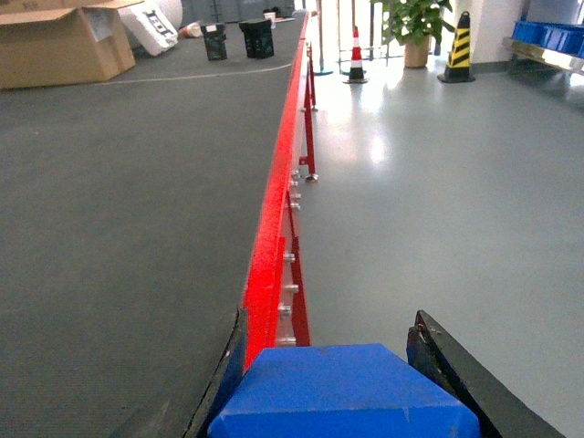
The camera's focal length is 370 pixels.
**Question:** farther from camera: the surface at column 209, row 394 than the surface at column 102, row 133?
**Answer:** No

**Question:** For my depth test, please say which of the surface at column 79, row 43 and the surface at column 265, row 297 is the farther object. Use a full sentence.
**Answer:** Of the surface at column 79, row 43 and the surface at column 265, row 297, the one with the larger depth is the surface at column 79, row 43.

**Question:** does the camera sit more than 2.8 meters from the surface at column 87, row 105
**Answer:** No

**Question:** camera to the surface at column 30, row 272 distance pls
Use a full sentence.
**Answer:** The camera is separated from the surface at column 30, row 272 by 0.474 meters.

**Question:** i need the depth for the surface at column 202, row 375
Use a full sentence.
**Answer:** The camera depth at the surface at column 202, row 375 is 0.067 meters.

